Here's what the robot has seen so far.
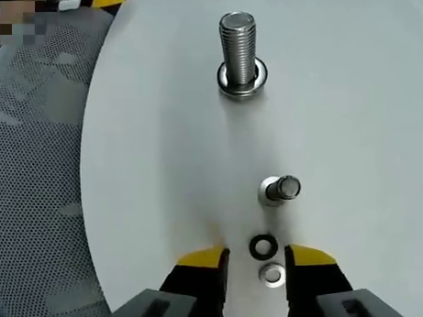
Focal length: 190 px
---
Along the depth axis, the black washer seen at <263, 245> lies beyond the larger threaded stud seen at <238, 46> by 2.4 cm.
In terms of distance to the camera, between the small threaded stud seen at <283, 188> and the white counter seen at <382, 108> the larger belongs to the white counter.
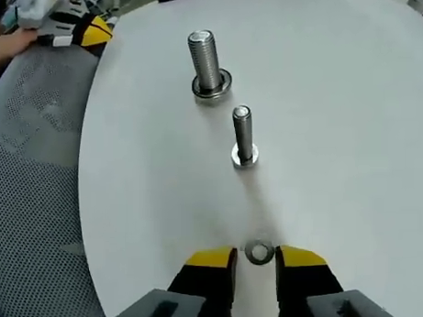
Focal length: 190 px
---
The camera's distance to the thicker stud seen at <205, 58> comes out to 13.0 cm.
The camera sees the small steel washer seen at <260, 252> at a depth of 11.3 cm.
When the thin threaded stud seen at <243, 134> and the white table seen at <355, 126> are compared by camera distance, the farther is the white table.
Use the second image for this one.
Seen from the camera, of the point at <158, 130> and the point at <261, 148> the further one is the point at <158, 130>.
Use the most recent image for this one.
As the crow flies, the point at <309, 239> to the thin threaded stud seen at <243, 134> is 8.3 cm.
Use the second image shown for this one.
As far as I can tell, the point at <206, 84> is 15.5 cm from the camera.
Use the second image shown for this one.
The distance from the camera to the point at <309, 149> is 13.5 cm.
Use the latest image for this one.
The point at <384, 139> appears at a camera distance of 12.2 cm.
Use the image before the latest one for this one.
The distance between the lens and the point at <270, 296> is 10.5 cm.
